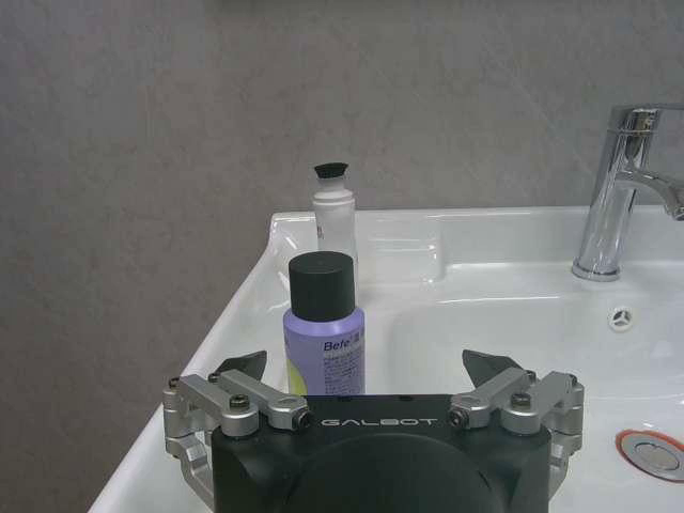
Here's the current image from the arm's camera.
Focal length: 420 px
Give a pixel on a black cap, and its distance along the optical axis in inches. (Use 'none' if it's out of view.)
(322, 288), 7.7 inches
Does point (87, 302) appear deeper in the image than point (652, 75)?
Yes.
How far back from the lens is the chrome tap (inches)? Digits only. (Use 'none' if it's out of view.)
17.9
